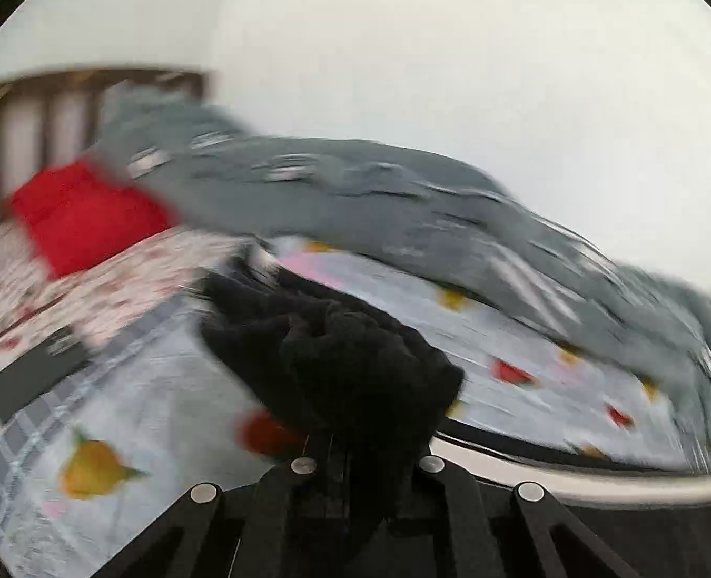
Q: Need the closer of pixel [101, 386] and pixel [151, 263] to the camera. Reply in plain English.
A: pixel [101, 386]
Q: In this picture, how far from the camera is pixel [115, 416], in centimetres? Reply in plain English.
A: The depth is 20.9 centimetres.
Q: What distance separates pixel [250, 447] from the camera, in centimetres? Reply in plain English.
A: 23.3 centimetres, roughly.
